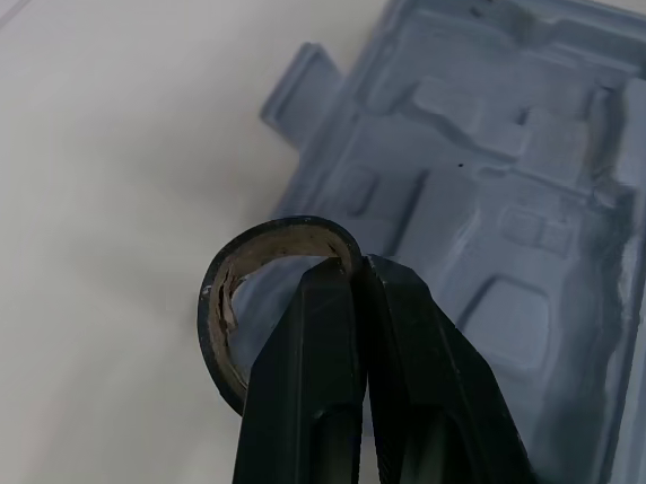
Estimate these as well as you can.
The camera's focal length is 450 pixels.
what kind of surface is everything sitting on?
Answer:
a plain whitish surface
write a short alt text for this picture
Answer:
a black gripper holds a dark ring-shaped roll near a moulded plastic piece on a pale surface.
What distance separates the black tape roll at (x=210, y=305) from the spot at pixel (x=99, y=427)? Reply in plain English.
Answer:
About 80 mm apart.
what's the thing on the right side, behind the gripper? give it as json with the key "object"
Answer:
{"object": "grey-blue moulded plastic tray or case"}
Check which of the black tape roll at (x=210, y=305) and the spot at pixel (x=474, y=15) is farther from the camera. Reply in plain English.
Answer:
The spot at pixel (x=474, y=15).
